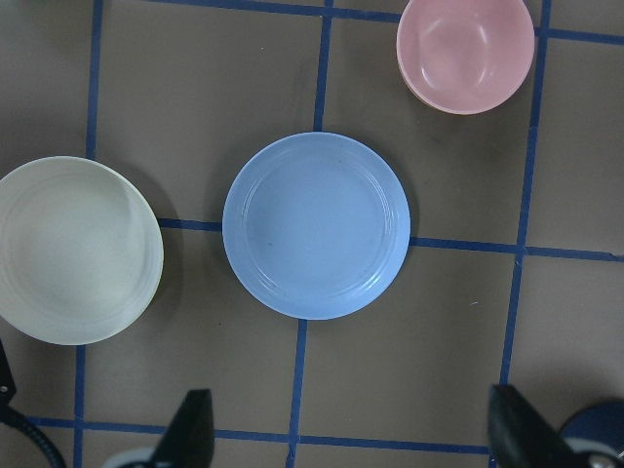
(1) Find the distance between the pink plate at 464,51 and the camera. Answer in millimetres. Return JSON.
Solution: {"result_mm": 486}
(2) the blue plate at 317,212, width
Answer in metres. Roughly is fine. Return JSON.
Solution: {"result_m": 0.20}
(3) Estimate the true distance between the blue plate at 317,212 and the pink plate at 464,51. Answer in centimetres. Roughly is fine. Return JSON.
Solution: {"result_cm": 23}
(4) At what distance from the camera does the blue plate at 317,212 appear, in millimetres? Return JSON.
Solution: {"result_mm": 503}
